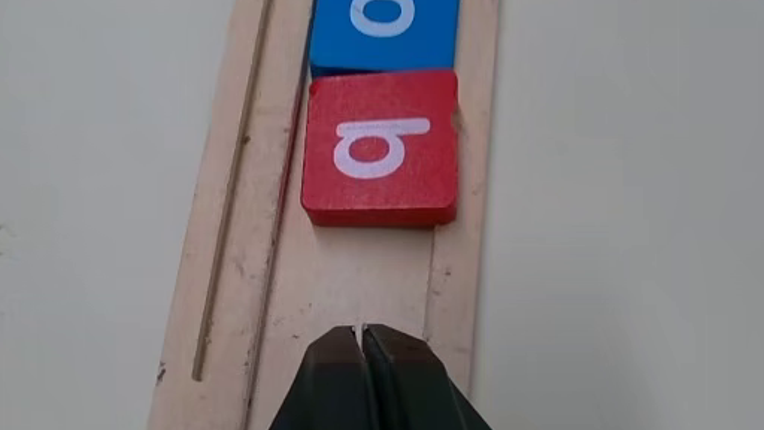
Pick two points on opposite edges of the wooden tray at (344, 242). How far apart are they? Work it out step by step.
Real span ≈ 6.1 cm
Edges: (192, 215), (478, 267)
Span in the image = √((478 − 192)² + (267 − 215)²) = 291 px
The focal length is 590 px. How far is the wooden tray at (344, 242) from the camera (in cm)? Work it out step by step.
Depth = focal length × real span / span in the image = 590 × 6.1 / 291 = 12.4 cm
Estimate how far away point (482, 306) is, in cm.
11.6
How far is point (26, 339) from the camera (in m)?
0.126
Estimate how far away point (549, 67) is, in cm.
12.8
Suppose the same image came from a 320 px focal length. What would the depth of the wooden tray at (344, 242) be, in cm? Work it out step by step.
Depth = focal length × real span / span in the image = 320 × 6.1 / 291 = 6.7 cm
